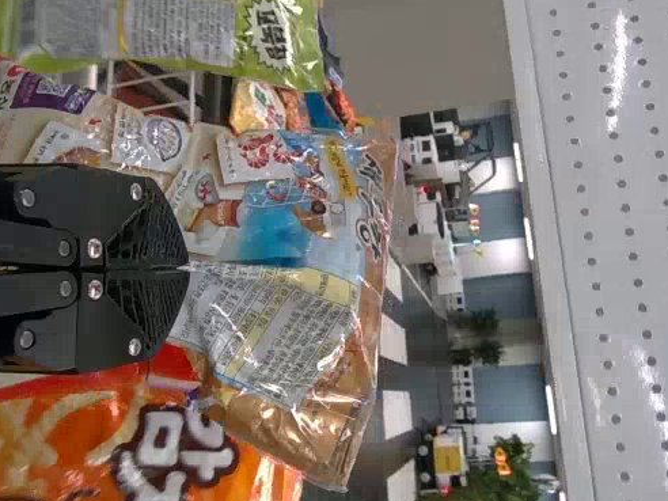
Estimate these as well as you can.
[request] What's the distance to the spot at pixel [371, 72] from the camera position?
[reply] About 2.157 m.
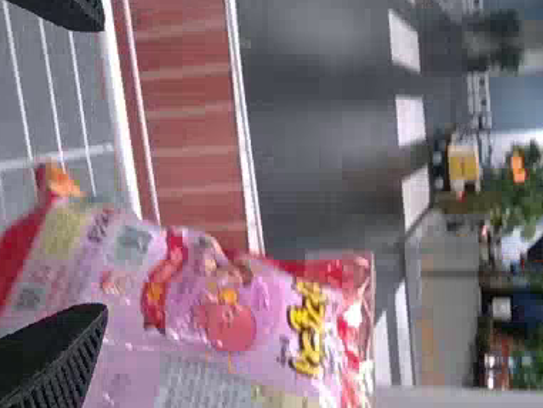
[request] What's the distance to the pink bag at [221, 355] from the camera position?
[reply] About 0.274 m.
